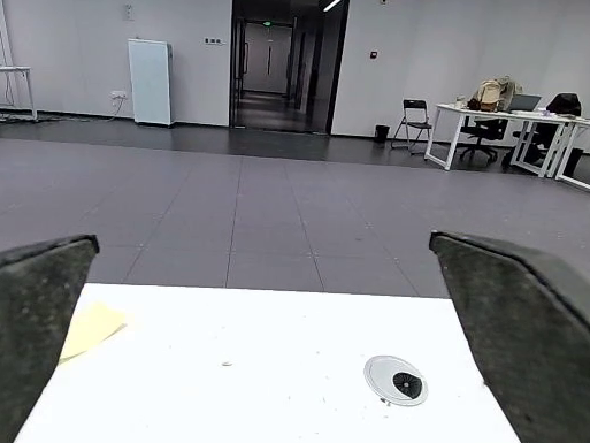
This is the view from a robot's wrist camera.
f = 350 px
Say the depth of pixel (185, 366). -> ~13.0 inches
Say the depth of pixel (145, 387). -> ~12.0 inches
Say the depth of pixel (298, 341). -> ~14.9 inches
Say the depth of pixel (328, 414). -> ~11.8 inches
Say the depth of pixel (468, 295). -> ~3.2 inches
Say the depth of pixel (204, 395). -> ~12.0 inches
